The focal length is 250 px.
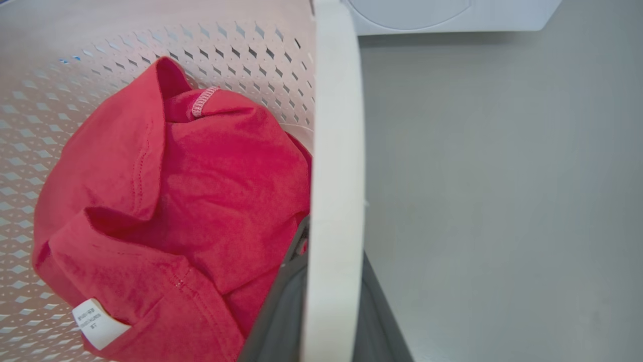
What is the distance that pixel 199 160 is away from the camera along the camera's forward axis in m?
0.158

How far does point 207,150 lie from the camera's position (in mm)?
158

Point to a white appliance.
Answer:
[452,12]

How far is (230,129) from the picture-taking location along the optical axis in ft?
0.516

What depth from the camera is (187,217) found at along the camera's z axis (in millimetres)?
157

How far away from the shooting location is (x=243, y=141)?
0.160 metres

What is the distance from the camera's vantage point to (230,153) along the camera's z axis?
160 mm

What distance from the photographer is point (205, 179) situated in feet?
0.518

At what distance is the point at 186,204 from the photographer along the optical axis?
0.515 ft
